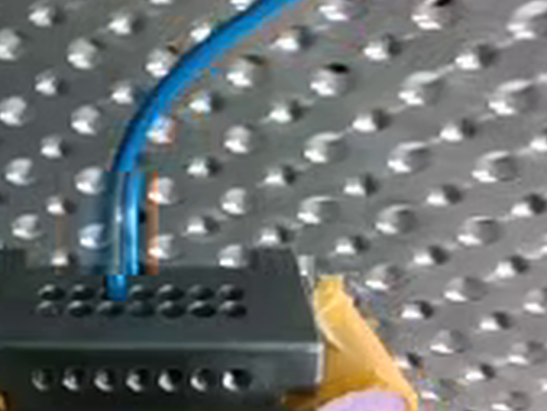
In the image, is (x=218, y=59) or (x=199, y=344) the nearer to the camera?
(x=199, y=344)

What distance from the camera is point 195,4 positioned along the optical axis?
0.227m

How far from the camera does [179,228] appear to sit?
269 millimetres

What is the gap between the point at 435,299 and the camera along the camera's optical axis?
0.908 feet

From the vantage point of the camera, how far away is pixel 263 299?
0.394ft

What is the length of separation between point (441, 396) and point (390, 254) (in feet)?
0.185

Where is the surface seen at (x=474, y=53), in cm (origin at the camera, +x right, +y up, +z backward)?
(4.5, 3.5, -23.0)

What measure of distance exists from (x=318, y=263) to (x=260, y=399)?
158 mm

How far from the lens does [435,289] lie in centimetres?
27.5

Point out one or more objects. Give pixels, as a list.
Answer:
- fork clip (124, 224)

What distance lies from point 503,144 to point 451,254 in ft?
0.118

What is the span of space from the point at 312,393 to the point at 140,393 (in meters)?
0.020

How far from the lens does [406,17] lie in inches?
8.88

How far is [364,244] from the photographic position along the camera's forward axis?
268mm

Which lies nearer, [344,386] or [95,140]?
[344,386]

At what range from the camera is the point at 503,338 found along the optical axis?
0.931 feet

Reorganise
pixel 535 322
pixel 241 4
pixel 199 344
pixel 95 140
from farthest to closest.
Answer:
pixel 535 322, pixel 95 140, pixel 241 4, pixel 199 344

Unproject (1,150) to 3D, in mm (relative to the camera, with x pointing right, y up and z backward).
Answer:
(-74, 15, -258)
